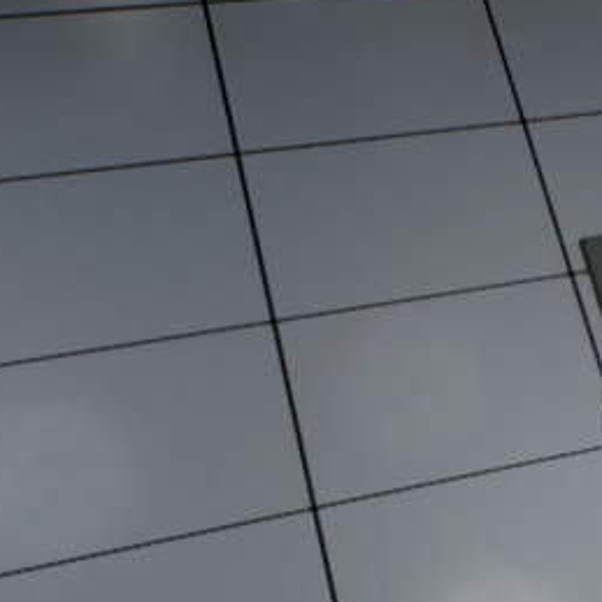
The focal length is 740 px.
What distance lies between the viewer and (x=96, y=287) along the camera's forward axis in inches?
78.0

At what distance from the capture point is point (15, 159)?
2136 mm

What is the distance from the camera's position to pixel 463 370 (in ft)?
6.16

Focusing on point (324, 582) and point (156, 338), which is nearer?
point (324, 582)

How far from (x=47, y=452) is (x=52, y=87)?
99 centimetres

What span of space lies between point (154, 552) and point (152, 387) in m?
0.40

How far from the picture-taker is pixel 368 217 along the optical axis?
2.07m

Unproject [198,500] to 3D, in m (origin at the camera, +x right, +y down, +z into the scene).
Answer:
(-0.23, 0.47, 1.74)

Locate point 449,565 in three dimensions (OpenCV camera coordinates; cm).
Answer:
(35, 63, 166)

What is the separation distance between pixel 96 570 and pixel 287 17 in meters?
1.60

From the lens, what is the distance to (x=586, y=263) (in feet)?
6.53

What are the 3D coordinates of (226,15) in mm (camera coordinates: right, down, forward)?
(-178, -763, 2347)

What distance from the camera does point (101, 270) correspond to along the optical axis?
2.00 m

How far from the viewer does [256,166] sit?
214cm

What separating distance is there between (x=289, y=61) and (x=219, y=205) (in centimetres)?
50

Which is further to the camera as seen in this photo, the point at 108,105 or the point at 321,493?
the point at 108,105

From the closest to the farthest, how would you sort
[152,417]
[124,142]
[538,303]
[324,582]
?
[324,582] < [152,417] < [538,303] < [124,142]

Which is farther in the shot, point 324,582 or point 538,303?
point 538,303

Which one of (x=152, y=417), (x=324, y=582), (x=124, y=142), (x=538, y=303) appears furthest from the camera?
(x=124, y=142)

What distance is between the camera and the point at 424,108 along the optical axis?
223cm

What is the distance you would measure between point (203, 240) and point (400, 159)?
58 cm

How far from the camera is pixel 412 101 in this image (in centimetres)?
224

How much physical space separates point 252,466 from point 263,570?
250 millimetres
